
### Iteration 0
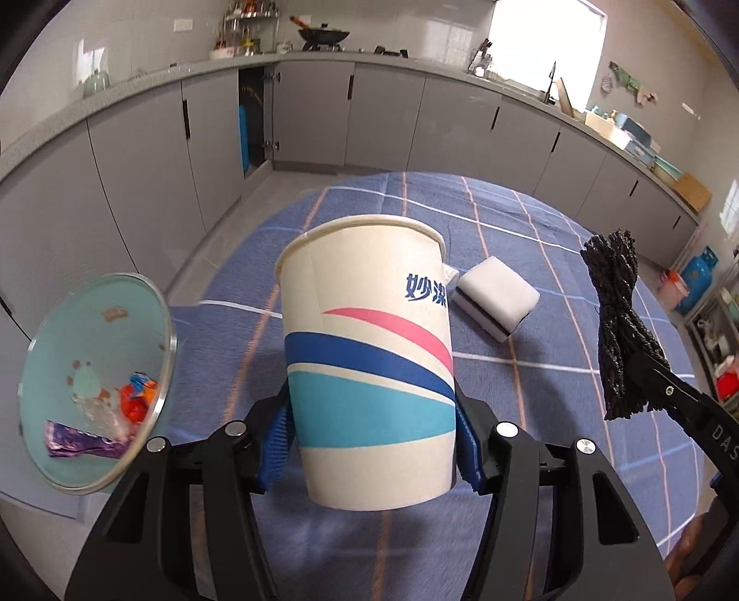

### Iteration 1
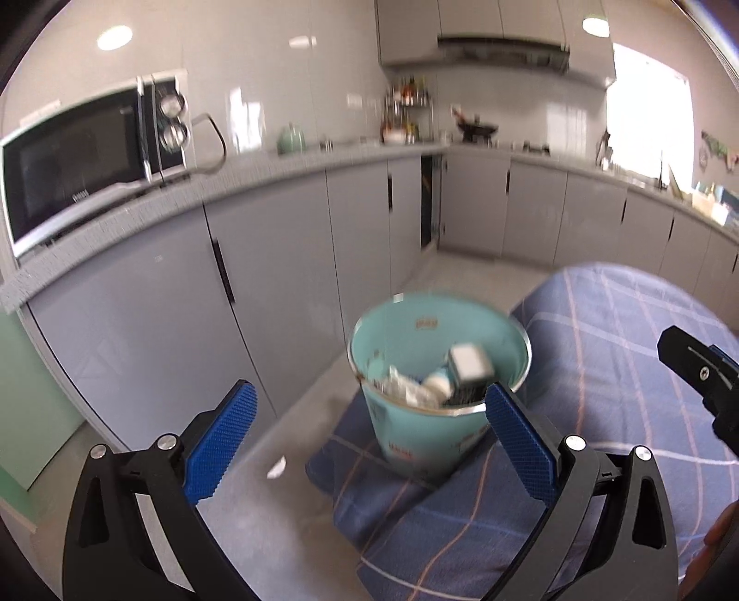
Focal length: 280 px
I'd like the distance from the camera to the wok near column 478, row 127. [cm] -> 156.6
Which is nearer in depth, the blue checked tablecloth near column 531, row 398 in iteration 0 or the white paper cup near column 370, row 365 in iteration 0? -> white paper cup
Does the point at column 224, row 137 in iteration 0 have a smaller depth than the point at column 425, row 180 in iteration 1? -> yes
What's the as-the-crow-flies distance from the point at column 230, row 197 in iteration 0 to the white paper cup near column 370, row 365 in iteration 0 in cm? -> 139.6
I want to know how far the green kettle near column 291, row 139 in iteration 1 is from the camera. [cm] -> 114.6
